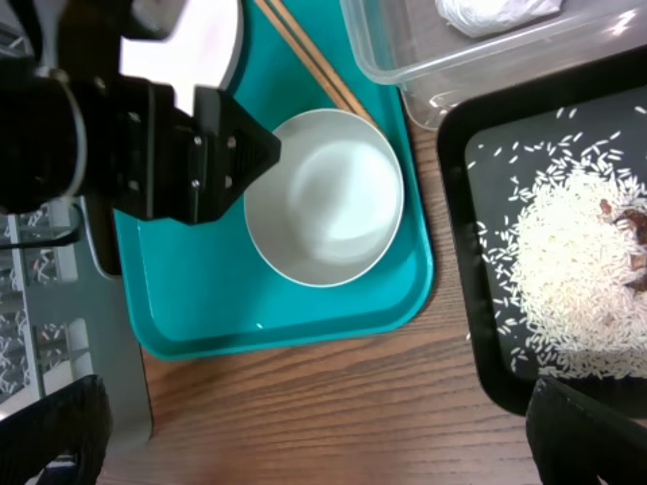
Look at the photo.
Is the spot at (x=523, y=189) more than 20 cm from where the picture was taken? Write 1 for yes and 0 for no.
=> 1
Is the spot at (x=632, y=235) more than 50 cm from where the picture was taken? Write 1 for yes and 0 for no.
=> 0
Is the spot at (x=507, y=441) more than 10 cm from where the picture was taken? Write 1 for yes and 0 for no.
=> 1
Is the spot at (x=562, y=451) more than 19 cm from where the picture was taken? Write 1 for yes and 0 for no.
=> 0
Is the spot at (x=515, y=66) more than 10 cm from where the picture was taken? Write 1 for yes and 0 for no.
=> 1
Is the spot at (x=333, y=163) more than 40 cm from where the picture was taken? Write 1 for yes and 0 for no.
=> 0
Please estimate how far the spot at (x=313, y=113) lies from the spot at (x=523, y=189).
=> roughly 15.1 cm
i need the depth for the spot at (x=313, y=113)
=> roughly 31.5 cm
